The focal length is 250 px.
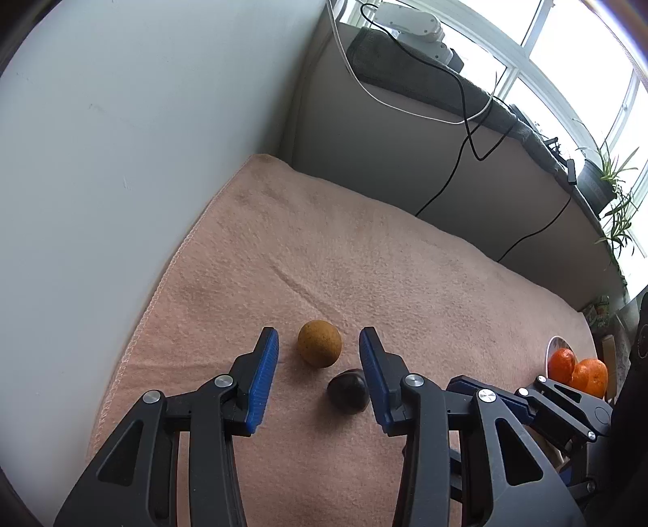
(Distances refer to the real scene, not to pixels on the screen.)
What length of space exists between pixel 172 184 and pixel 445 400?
15.8 centimetres

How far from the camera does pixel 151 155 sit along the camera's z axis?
83 millimetres

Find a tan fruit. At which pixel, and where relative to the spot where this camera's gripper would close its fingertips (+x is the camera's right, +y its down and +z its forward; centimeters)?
(320, 343), offset (0.1, 0.5, 0.0)

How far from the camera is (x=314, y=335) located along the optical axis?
13.3cm

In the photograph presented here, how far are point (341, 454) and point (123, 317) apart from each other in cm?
13.7

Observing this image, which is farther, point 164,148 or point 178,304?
point 178,304

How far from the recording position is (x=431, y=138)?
1.024ft

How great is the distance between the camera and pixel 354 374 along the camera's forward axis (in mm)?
124

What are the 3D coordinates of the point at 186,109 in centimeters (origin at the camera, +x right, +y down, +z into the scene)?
(-6.6, -8.0, 9.2)

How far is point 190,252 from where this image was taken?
0.150 meters

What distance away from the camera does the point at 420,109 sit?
28.6 cm

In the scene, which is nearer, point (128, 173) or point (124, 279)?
point (128, 173)

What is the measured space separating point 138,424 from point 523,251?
0.633 meters

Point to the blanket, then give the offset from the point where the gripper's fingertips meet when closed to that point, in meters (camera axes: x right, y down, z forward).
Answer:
[365,250], offset (0.040, -0.051, 0.082)

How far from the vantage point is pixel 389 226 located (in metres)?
0.244

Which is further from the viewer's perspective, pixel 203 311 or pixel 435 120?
pixel 435 120

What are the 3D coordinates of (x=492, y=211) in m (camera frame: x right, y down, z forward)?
(0.320, -0.107, 0.370)

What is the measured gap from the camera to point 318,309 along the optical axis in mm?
163

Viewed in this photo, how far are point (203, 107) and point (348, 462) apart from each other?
21.3 centimetres
